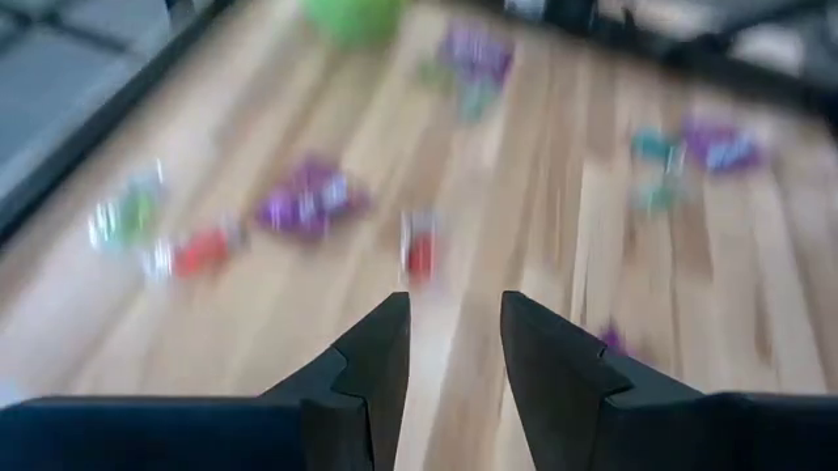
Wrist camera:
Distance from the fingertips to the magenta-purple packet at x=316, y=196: 27.3 cm.
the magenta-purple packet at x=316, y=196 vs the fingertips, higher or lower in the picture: Higher.
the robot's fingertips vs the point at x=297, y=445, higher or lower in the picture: Higher.
